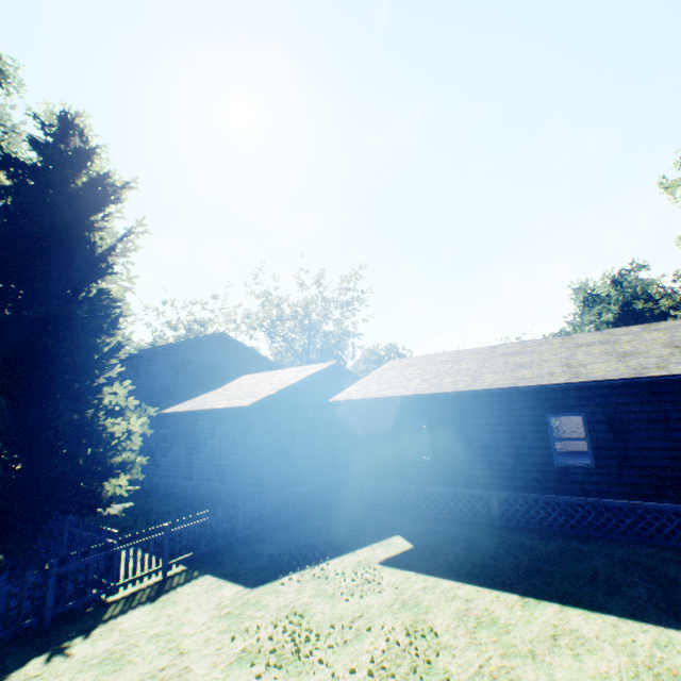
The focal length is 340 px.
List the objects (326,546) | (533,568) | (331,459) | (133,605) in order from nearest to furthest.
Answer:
1. (133,605)
2. (533,568)
3. (326,546)
4. (331,459)

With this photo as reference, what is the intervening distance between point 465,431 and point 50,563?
1196cm

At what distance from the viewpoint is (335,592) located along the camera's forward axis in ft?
25.7

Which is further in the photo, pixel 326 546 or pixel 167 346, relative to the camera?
pixel 167 346

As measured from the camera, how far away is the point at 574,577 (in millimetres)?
7863

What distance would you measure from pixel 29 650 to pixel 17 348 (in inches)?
284

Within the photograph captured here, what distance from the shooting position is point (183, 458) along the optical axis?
1745cm

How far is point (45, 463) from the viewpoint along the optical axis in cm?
931

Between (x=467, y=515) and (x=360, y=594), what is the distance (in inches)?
256

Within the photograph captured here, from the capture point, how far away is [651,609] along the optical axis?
655 cm

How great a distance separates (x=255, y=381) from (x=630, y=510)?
17.0m

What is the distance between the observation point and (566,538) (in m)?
9.99

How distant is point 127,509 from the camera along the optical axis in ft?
54.0

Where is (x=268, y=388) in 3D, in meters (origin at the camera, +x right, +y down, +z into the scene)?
(-3.33, 2.24, 15.77)

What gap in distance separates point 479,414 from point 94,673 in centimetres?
1154

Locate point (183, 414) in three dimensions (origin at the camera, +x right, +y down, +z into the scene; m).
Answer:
(-8.28, 3.90, 17.95)

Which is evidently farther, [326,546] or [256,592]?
[326,546]

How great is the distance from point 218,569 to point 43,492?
5578mm

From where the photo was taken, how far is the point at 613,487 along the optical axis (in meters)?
9.88

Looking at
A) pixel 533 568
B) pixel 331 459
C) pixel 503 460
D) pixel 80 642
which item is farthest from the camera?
pixel 331 459

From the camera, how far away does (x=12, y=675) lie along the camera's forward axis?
5816 millimetres

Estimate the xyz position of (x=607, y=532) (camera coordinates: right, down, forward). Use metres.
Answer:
(7.75, 5.59, 9.91)
